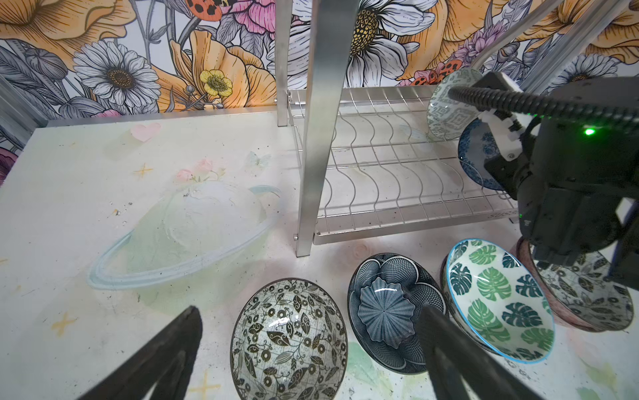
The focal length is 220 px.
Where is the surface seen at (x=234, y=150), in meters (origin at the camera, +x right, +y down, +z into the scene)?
(-0.147, -0.075, 0.429)

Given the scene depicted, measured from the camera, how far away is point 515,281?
0.282 metres

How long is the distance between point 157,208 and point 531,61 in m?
0.927

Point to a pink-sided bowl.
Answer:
(581, 294)

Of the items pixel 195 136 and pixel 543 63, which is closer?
pixel 195 136

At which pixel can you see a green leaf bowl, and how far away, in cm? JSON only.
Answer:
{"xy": [498, 294], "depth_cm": 29.3}

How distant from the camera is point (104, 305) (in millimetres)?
279

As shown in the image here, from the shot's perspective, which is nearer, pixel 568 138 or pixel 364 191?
pixel 568 138

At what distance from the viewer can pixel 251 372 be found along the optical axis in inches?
9.35

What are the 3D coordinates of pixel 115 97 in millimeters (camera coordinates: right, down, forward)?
(-392, -179, 449)

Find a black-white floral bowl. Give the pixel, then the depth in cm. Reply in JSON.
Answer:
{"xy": [289, 343], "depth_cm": 27.0}

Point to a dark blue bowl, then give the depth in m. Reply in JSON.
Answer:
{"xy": [391, 311], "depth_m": 0.291}

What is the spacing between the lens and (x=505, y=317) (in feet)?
0.911

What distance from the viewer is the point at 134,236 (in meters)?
0.328

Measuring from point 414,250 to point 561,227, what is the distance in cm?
18.2

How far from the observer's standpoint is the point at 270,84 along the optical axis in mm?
491

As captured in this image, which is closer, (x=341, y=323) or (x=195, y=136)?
(x=341, y=323)

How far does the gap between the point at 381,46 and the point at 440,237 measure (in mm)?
379

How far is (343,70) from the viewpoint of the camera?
0.122 m

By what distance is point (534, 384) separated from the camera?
10.78 inches

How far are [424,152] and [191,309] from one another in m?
0.481
